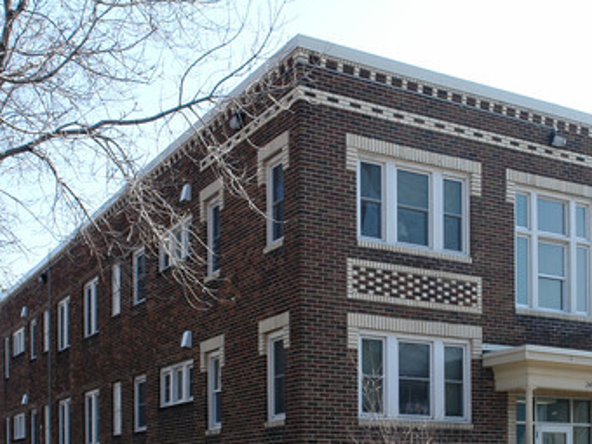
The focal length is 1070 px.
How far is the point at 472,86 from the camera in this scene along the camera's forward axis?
798 inches

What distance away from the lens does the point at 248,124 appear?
64.9 feet

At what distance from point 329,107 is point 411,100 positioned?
1.84 meters

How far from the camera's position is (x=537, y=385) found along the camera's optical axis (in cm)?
1894

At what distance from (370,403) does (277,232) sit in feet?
11.4

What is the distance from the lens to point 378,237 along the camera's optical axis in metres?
19.0

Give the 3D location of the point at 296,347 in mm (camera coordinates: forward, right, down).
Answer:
(17909, 14, 2105)

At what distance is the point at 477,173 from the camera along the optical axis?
2011cm

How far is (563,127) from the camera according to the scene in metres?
21.6

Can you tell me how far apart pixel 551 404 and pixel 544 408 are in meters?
0.21

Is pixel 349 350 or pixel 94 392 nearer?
pixel 349 350

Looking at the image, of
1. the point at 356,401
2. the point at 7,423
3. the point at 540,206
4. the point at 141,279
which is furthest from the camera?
the point at 7,423

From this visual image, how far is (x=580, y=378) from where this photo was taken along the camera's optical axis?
1956 cm

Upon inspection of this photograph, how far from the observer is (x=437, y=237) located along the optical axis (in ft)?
64.2

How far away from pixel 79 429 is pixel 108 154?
65.3 feet

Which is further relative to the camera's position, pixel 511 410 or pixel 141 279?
pixel 141 279

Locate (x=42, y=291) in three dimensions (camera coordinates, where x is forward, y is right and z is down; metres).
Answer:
(36.92, -8.56, 2.38)

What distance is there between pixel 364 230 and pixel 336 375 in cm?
265

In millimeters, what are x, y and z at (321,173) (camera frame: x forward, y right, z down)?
(18377, 437, -831)

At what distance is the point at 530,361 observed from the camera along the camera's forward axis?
61.4 feet

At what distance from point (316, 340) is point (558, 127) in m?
7.31

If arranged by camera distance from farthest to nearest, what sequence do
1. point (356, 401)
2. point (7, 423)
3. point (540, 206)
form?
1. point (7, 423)
2. point (540, 206)
3. point (356, 401)

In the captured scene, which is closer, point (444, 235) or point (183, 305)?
point (444, 235)
